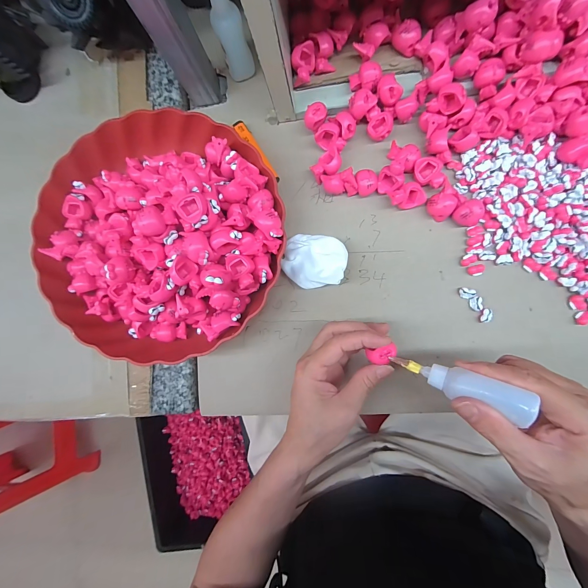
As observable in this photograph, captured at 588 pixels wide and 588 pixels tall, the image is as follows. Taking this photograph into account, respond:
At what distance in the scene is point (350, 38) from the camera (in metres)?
0.286

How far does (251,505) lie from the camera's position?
0.900 ft

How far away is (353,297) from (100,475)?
1.473m

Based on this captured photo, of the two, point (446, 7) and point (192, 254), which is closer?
point (192, 254)

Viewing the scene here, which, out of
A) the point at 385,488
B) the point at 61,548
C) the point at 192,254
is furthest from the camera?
the point at 61,548

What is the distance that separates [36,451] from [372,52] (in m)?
1.800

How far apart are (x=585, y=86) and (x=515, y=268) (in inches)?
6.83

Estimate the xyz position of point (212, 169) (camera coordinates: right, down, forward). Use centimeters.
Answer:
(-8.6, -13.1, 30.2)

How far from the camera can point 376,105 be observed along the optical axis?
0.287 meters

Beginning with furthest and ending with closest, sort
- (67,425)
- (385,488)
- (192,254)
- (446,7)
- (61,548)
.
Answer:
(61,548)
(67,425)
(385,488)
(446,7)
(192,254)

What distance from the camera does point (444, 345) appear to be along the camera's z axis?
11.28 inches

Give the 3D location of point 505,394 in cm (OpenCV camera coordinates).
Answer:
(13.7, 6.5, 18.5)

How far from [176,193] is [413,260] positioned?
23.2cm

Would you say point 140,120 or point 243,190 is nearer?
point 243,190

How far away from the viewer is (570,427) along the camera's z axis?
0.175 m

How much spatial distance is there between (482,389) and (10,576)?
6.447ft

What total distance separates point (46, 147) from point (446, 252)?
53.4 cm

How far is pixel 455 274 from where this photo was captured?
288 millimetres

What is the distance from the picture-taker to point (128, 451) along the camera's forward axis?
4.182ft

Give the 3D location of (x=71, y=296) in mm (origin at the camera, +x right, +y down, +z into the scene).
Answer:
(-232, 2, 298)

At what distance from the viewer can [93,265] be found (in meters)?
0.269

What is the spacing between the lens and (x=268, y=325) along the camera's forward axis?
1.034 feet

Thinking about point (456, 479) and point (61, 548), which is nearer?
point (456, 479)
